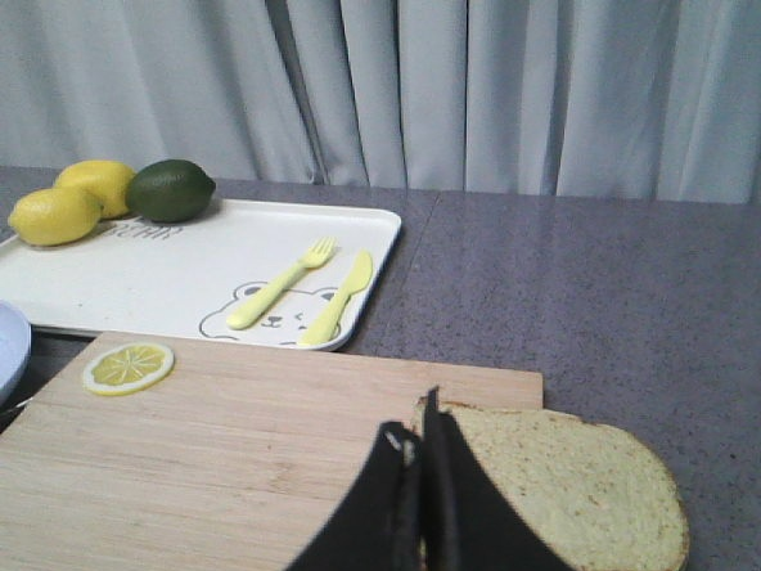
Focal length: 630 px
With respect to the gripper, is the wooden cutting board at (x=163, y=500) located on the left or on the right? left
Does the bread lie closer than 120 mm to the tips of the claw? no
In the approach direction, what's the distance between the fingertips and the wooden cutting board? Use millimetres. 184
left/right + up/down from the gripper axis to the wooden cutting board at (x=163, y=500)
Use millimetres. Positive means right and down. [-136, 155]
